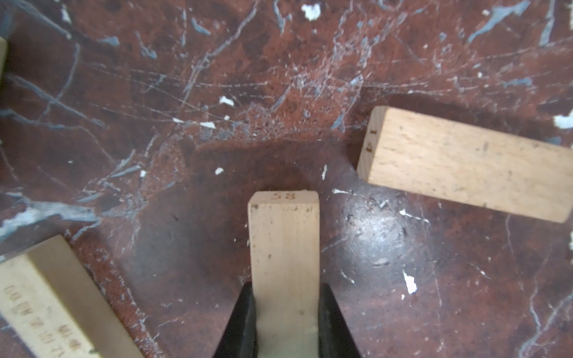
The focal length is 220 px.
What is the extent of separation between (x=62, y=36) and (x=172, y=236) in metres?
0.079

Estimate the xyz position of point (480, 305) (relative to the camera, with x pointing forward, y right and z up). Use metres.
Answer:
(0.106, 0.093, -0.056)

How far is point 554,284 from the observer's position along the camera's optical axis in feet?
0.335

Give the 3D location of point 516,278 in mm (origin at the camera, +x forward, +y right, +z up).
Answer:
(102, 107, -43)

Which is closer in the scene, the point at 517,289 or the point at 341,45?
the point at 341,45

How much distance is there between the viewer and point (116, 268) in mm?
106

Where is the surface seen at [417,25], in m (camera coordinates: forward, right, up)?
(0.076, 0.047, 0.051)

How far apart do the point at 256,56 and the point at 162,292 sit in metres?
0.106

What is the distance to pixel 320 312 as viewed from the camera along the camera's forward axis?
0.263ft

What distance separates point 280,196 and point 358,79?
0.050 metres

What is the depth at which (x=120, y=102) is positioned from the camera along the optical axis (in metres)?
0.087

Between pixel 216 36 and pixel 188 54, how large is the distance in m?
0.012

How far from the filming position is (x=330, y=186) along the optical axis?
9.3cm

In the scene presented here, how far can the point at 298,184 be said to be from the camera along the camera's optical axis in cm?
9.3

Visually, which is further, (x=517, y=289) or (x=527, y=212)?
(x=517, y=289)

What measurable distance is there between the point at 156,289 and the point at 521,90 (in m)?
0.172

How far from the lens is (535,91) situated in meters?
0.081

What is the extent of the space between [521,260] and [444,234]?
3.9 cm

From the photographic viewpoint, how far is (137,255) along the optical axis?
0.341ft

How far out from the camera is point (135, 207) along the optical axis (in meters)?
0.098

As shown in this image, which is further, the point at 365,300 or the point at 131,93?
the point at 365,300
